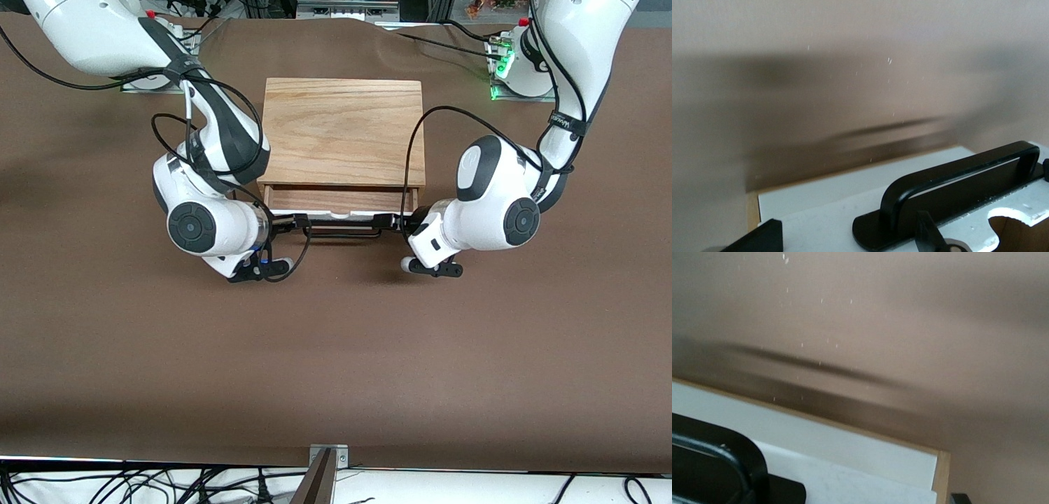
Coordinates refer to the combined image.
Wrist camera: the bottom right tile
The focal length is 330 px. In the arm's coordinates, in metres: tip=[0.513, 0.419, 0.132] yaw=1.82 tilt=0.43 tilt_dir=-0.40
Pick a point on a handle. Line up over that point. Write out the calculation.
Handle: pixel (681, 440)
Spot straight below the gripper: (905, 384)
Offset right in the picture ≈ -0.080 m
Offset up in the picture ≈ 0.034 m, ignoring height (the point only appears below the landing spot because of the viewpoint)
Picture right, in the arm's axes = (cos(yaw), sin(yaw)) = (cos(1.82), sin(1.82)) = (-0.247, 0.969)
Picture up, in the arm's axes = (-sin(yaw), cos(yaw)) = (-0.969, -0.247)
Move = offset right × picture right + offset up × picture up = -0.080 × (-0.247, 0.969) + 0.034 × (-0.969, -0.247) = (-0.013, -0.086) m
Target = tip + move = (0.513, 0.419) + (-0.013, -0.086) = (0.500, 0.333) m
Length of the move = √((-0.013)² + (-0.086)²) = 0.087 m
Lined up before moving (within 0.02 m)? 0.087 ≥ 0.02, so no
